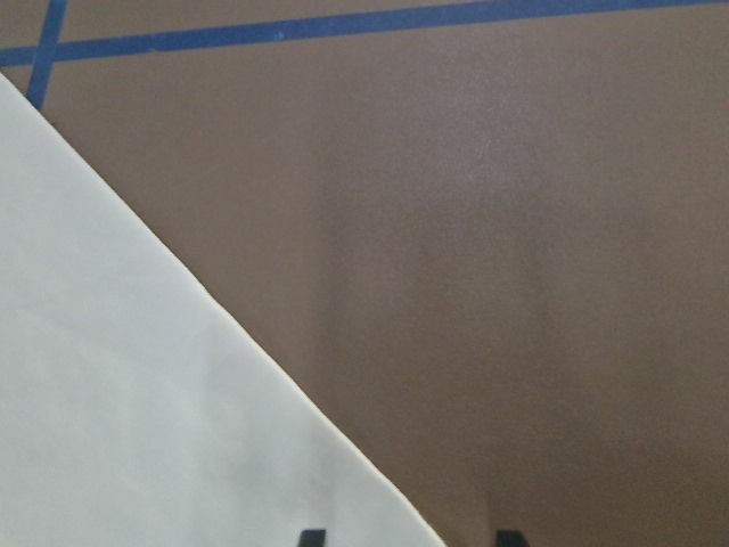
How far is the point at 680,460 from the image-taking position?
155 mm

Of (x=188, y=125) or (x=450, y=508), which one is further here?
(x=188, y=125)

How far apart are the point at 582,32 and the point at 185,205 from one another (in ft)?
0.546

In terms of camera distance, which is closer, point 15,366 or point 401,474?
point 401,474

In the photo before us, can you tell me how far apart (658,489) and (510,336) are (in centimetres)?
6.0

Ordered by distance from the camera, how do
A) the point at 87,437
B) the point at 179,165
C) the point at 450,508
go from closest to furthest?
the point at 450,508 → the point at 87,437 → the point at 179,165

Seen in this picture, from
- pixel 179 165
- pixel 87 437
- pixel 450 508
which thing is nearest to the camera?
pixel 450 508

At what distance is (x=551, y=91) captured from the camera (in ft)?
0.639

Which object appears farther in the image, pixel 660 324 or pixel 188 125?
pixel 188 125

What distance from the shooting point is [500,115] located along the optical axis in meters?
0.196

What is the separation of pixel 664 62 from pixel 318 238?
0.142 m

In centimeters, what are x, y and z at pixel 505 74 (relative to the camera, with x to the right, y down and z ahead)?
(5.3, -7.5, 20.0)

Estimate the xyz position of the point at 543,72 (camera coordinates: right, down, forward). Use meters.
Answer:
(0.067, -0.075, 0.198)

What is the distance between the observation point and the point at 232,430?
0.178 meters

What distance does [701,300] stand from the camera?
16.6cm

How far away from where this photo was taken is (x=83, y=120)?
8.90 inches

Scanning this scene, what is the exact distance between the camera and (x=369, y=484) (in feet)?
0.546

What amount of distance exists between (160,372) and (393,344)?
0.084 m

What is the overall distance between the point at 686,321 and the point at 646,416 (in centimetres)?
3.3

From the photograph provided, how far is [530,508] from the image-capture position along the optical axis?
0.517ft

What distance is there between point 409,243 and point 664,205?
86 millimetres

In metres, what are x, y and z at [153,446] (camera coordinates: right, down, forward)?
(-0.073, 0.060, 0.181)

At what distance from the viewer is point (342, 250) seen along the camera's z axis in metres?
0.191
